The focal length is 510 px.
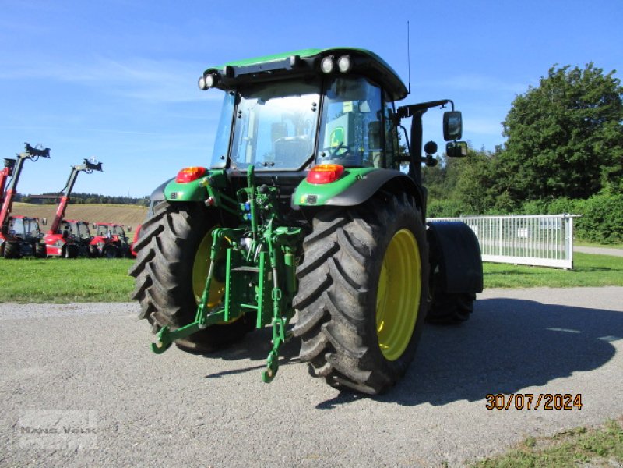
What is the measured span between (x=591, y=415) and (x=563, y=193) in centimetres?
4161

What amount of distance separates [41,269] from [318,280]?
1238 centimetres

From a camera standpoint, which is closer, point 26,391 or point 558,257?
point 26,391

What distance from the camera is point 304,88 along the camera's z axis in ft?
14.7

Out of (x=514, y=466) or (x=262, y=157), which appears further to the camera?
(x=262, y=157)

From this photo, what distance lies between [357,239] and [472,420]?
141cm

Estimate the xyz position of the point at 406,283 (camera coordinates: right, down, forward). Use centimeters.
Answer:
(85, 44, 454)

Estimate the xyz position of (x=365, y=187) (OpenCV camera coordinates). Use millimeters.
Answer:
(383, -328, 3590)

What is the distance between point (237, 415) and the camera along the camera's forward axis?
131 inches

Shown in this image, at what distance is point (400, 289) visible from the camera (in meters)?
4.52

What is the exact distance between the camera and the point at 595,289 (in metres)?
10.7

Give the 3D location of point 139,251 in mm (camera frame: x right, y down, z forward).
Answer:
(-1535, 156, 4516)

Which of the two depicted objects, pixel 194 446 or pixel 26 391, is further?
pixel 26 391

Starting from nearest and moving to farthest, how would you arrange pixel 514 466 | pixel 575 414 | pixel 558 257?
1. pixel 514 466
2. pixel 575 414
3. pixel 558 257

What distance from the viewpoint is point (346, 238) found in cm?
355

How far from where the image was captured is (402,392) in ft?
12.6

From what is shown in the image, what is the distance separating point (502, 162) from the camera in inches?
1697

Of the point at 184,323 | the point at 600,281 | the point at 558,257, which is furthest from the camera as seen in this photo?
the point at 558,257

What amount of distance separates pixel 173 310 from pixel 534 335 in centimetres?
423

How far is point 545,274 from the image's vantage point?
44.7 ft

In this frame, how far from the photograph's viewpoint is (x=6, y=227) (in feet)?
61.8

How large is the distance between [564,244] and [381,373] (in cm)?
1411

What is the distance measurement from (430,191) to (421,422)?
74317 millimetres
